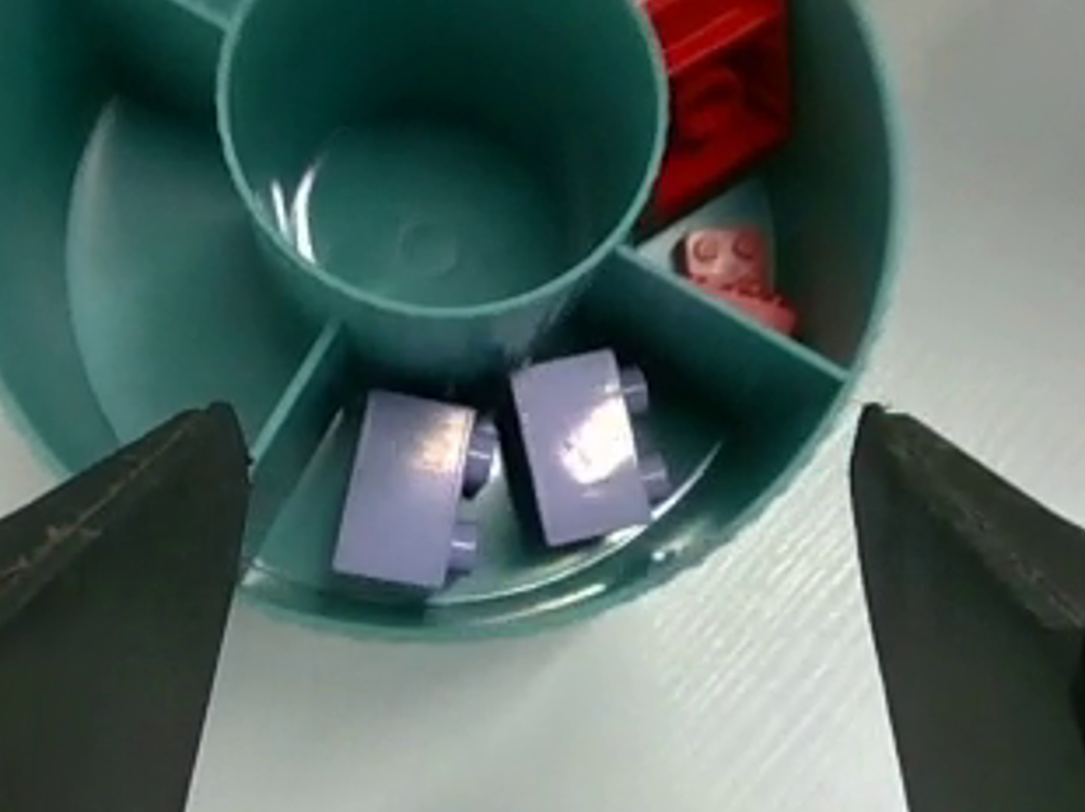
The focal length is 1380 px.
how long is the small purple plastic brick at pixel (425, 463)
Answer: It's 3.3 centimetres long.
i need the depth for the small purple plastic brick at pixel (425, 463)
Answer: The small purple plastic brick at pixel (425, 463) sits about 23.8 centimetres away.
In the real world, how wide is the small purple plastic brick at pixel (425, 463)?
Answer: About 1.9 centimetres across.
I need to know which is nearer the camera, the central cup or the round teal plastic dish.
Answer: Pretty sure it's the round teal plastic dish.
